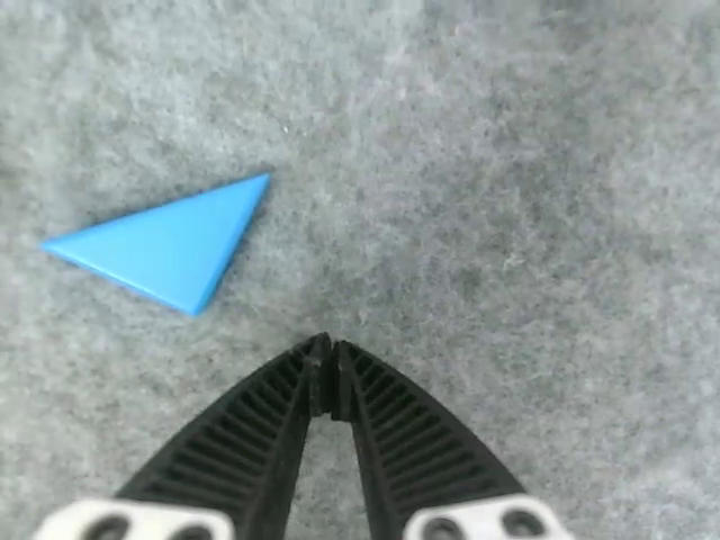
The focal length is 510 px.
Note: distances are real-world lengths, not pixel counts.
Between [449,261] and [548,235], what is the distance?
0.025 meters

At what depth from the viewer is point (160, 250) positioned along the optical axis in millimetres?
106

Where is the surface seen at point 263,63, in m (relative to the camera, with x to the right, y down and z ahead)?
(-0.020, -0.044, 0.112)

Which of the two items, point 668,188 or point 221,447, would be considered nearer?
point 221,447

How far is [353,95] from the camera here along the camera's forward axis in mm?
114

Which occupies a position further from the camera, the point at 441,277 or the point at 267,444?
the point at 441,277

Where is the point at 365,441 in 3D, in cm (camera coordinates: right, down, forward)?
(0.2, 3.3, 9.6)

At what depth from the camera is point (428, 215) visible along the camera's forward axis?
0.120 metres

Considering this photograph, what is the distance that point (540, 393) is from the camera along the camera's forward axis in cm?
12.9

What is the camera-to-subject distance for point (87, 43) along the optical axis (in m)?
0.108

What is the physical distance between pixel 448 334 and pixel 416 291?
0.013 meters

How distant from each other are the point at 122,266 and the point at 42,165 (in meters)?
0.029

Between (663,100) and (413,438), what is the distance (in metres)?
0.099

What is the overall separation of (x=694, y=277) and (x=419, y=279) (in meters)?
0.070

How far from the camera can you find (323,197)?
0.117 metres

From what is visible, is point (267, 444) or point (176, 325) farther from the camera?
point (176, 325)

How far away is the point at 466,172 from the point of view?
0.391 feet

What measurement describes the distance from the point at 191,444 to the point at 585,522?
0.108 metres

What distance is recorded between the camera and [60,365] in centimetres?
11.5

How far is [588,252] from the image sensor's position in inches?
4.91

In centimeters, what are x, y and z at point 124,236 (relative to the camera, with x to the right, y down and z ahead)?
(-4.7, -0.6, 10.5)
